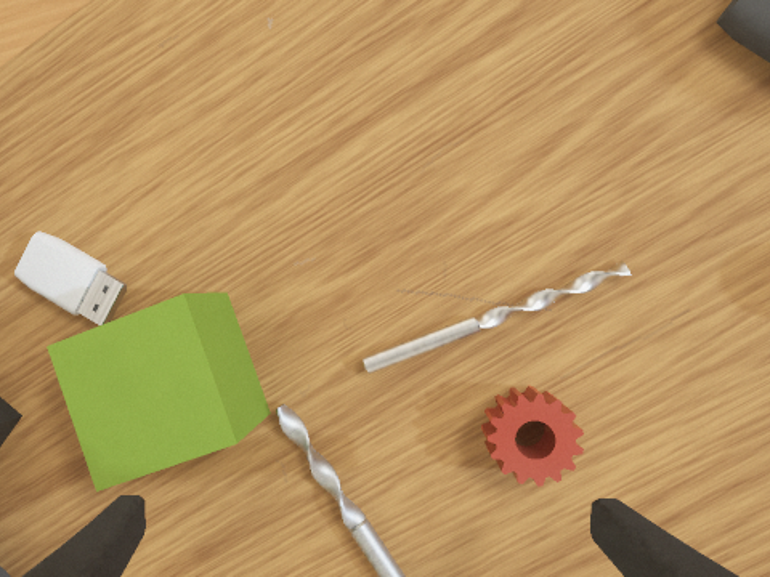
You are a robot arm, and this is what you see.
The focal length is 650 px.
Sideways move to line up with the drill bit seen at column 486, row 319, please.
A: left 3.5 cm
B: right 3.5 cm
B: right 3.5 cm

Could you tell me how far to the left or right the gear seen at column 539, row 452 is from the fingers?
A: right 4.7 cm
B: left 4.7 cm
A: right 4.7 cm

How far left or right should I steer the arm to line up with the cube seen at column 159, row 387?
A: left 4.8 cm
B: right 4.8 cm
A: left 4.8 cm

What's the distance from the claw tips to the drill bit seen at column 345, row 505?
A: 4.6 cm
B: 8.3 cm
A: 4.6 cm

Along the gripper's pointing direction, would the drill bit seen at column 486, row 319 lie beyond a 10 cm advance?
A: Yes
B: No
B: No

